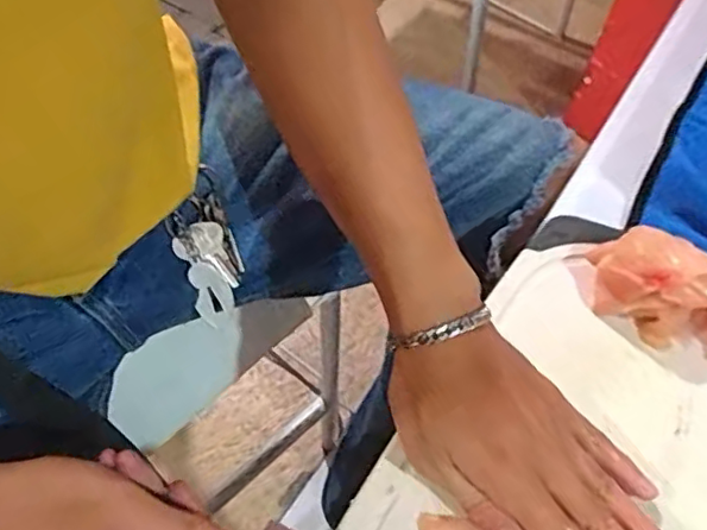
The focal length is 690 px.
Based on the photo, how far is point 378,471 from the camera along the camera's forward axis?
1.231ft

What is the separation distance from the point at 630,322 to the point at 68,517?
0.337 meters

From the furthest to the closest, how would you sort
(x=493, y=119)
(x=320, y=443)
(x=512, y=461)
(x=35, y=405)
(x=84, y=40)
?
(x=320, y=443), (x=493, y=119), (x=35, y=405), (x=512, y=461), (x=84, y=40)

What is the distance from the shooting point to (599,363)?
1.388 ft

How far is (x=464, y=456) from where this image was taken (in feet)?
1.131

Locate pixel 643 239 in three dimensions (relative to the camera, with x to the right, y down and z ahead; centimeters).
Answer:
(17.3, -1.4, 43.3)

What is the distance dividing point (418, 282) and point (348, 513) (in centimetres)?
12.9

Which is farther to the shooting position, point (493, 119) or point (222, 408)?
point (222, 408)

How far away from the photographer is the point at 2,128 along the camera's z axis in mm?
276

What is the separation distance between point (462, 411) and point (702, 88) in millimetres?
349

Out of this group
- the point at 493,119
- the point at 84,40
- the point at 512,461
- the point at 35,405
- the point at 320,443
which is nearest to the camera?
the point at 84,40

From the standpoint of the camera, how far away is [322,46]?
0.359 meters

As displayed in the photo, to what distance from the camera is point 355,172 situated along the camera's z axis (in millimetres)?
366

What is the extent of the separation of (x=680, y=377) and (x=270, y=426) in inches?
23.79

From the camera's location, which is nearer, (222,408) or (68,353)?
(68,353)

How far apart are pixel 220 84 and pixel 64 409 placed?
0.768 ft

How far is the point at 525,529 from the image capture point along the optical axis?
1.125 feet

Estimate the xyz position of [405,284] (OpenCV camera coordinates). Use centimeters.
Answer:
(2.6, 1.1, 36.4)

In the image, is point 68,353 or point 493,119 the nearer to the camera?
point 68,353

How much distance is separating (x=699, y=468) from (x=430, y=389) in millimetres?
163

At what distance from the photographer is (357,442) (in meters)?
0.725

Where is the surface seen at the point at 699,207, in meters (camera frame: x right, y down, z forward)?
(0.234, -0.038, 0.495)

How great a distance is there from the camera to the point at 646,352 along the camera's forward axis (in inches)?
16.92
